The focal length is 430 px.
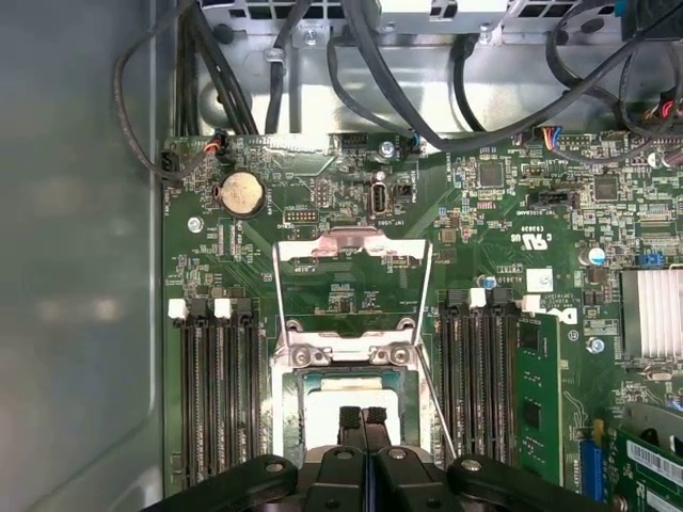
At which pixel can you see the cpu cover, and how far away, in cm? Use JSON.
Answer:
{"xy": [353, 248], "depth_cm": 19.8}

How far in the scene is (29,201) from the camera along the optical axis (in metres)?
0.12

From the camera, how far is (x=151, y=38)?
196mm

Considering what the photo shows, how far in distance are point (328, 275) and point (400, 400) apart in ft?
0.22

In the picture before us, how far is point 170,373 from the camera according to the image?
20.2cm

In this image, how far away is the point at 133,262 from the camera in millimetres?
183

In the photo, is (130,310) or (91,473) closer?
(91,473)

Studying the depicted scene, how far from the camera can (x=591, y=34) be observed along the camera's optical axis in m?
0.23

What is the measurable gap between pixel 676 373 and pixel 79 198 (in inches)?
10.77

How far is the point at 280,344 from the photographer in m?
0.20

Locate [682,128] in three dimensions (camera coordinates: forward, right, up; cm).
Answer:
(20.7, 17.0, 6.5)

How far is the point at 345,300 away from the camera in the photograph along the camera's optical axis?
0.21m

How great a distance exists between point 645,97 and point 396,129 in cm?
13.4

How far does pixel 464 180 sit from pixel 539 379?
0.322ft

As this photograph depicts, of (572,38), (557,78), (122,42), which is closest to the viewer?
(122,42)

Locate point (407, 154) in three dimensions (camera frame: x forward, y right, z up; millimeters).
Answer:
(210, 34, 53)

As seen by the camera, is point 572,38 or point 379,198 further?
point 572,38

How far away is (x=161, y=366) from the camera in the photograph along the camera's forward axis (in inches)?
7.95
